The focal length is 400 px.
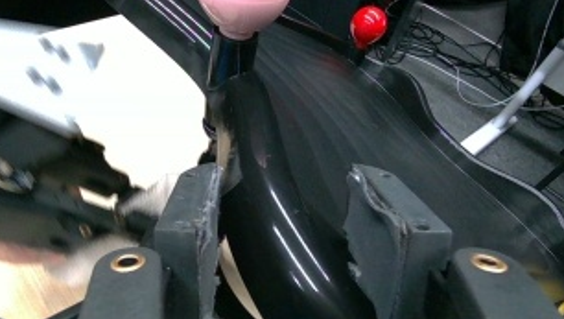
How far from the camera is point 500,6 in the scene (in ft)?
6.328

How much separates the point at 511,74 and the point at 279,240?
7.060 ft

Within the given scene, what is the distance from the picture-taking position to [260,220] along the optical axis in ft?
0.311

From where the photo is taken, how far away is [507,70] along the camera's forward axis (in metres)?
1.945

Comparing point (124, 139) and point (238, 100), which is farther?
point (124, 139)

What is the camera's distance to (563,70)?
1439 mm

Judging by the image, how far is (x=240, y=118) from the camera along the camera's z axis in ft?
0.441

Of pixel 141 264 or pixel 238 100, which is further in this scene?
pixel 238 100

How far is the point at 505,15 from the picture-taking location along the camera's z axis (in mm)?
1864

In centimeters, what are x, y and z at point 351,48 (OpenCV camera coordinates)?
(6.2, -10.0, 37.2)

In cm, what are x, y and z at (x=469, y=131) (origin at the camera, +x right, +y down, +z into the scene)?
(73.6, -10.8, 164.8)

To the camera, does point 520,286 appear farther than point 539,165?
No

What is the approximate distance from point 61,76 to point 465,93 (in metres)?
1.933

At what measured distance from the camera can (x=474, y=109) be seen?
176.7cm

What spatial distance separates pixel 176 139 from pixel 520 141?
1.639 meters

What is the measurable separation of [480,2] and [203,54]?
7.018 ft

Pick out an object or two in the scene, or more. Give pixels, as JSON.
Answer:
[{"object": "black curvy tray", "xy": [375, 137]}]

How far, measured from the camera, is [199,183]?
0.302ft
